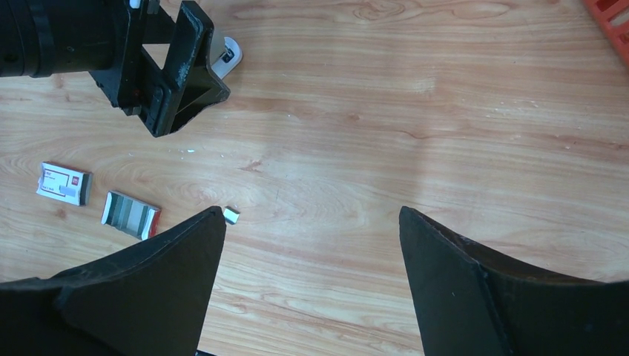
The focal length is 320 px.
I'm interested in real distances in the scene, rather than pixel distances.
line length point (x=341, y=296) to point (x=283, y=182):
12.2 cm
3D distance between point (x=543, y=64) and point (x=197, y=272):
29.8 cm
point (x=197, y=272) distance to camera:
11.6 cm
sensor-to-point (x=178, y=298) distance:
10.0 cm
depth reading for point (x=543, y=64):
25.7 cm
